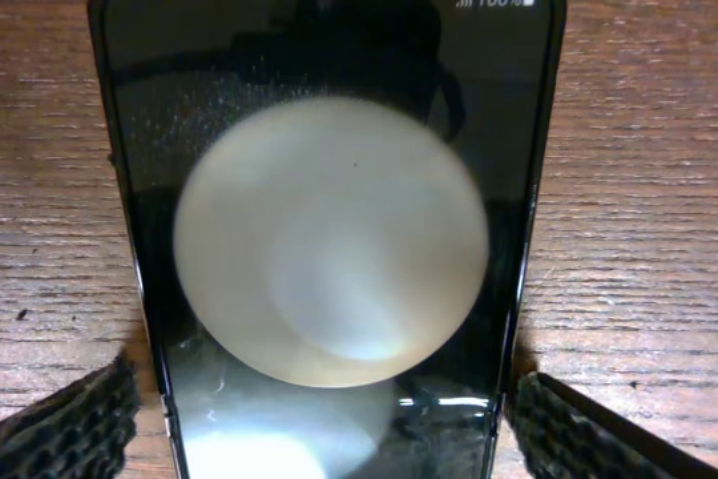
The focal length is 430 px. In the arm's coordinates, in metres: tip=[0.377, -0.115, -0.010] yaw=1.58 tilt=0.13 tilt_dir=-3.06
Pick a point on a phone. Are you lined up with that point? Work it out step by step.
Phone: pixel (205, 60)
Going straight down, the gripper lands at: (330, 393)
Offset right in the image: about -0.021 m
Offset up in the image: about 0.067 m
Image right, in the arm's axes = (cos(yaw), sin(yaw)) = (cos(1.58), sin(1.58)) = (-0.009, 1.000)
Image up, in the arm's axes = (-sin(yaw), cos(yaw)) = (-1.000, -0.009)
Move = offset right * image right + offset up * image up = -0.021 * (-0.009, 1.000) + 0.067 * (-1.000, -0.009) = (-0.067, -0.022) m
Goal = tip + move = (0.377, -0.115) + (-0.067, -0.022) = (0.310, -0.137) m
Distance to move = sqrt((-0.067)^2 + (-0.022)^2) = 0.071 m
Lined up (within 0.02 m)? 0.071 >= 0.02, so no
